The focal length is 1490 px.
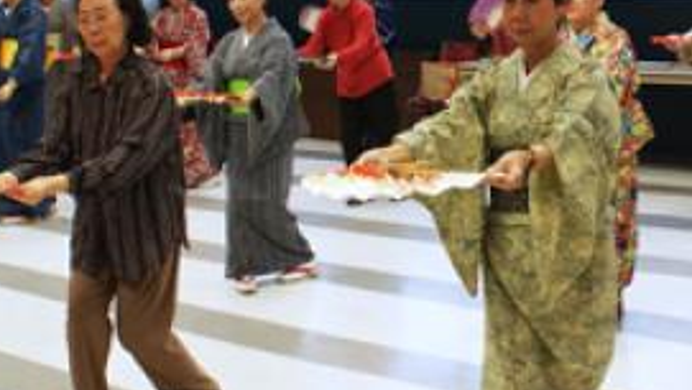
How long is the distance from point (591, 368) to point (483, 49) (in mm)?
7056

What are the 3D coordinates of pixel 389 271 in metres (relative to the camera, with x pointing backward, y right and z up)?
(-7.34, 0.21, -0.38)

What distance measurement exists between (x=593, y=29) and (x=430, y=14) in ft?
19.7

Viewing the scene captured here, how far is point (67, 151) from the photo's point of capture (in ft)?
15.7

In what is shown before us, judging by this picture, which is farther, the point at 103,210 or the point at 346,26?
the point at 346,26

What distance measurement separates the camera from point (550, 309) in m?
3.72

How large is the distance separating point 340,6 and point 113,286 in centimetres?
380

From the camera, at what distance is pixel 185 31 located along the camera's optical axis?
1019cm

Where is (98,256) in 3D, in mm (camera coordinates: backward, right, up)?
(-4712, -770, -191)

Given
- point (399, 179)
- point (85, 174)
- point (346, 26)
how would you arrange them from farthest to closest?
1. point (346, 26)
2. point (85, 174)
3. point (399, 179)

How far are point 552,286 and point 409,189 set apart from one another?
0.46 metres

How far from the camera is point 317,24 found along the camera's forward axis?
8.48 meters

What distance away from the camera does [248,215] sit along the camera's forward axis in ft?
23.1

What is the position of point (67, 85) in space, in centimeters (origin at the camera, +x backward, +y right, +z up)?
(-476, -87, 35)

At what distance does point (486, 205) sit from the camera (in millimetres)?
3796

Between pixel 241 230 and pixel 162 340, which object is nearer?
pixel 162 340

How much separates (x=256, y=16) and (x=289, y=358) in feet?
5.44

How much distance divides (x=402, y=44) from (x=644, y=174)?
8.51 feet

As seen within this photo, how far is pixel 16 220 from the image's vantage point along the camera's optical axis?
9128 millimetres

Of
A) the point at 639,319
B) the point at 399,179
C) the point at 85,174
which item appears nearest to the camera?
the point at 399,179

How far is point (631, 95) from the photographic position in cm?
595

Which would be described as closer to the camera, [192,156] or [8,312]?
[8,312]

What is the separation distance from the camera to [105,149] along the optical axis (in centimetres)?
470
